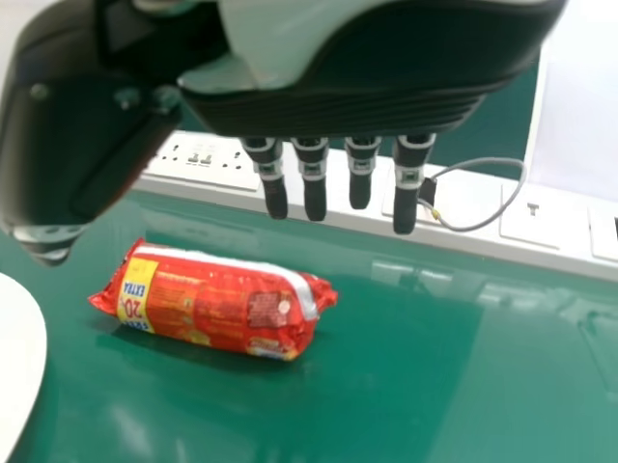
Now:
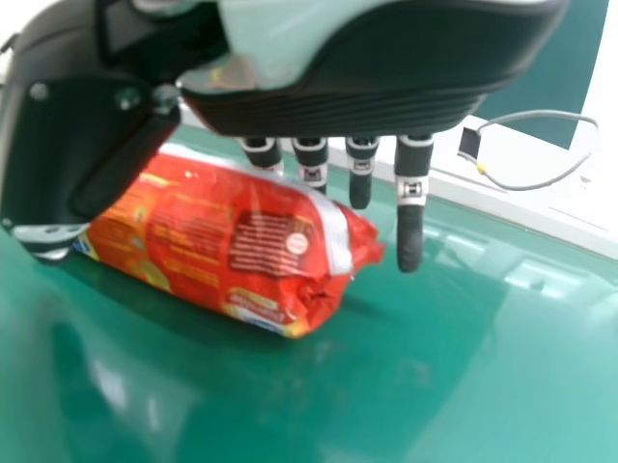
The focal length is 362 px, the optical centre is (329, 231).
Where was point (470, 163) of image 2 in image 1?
[428, 209]
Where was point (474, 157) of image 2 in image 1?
[431, 204]
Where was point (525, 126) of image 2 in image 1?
[476, 168]
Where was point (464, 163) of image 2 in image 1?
[423, 209]
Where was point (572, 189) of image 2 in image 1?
[520, 217]
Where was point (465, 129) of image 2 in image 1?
[423, 179]
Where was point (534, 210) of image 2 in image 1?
[487, 241]
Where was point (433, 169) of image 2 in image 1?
hidden
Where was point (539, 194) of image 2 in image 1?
[490, 226]
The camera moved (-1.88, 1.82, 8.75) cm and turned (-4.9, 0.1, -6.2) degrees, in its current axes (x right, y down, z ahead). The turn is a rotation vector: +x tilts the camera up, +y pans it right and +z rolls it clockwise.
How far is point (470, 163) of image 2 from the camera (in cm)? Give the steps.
In image 1: (428, 209)
Lens distortion: too large to triangulate
Depth ≈ 36.9 cm
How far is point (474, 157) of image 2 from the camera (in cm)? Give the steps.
In image 1: (431, 204)
Lens distortion: too large to triangulate
Depth ≈ 37.1 cm
